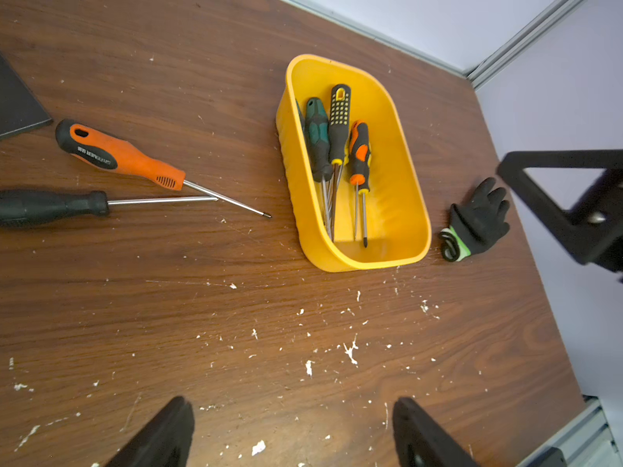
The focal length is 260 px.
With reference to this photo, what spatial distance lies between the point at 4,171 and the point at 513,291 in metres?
0.72

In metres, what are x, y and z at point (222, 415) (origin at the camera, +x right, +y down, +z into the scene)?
(-0.079, 0.152, 0.217)

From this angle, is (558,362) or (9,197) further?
(558,362)

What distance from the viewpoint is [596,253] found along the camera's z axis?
172mm

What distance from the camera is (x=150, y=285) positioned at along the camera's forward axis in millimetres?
222

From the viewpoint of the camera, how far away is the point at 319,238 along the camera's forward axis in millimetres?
258

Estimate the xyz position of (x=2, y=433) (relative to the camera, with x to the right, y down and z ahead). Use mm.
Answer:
(-208, 125, 149)

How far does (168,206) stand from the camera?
0.825 ft

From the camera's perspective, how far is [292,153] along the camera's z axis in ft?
0.98

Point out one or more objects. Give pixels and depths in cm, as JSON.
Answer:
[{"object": "black glove", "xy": [477, 222], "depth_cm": 48.3}, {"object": "yellow storage box", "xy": [289, 170], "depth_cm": 31.0}]

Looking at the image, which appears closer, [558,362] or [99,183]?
[99,183]

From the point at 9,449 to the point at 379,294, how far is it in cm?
36.0

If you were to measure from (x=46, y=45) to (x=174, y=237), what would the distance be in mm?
211

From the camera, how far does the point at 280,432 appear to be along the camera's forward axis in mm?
237

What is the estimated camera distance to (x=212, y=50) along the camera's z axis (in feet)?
1.12

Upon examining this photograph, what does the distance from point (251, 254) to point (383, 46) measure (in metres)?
0.51

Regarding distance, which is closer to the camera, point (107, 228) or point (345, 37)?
point (107, 228)

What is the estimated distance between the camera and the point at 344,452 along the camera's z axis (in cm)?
26.2
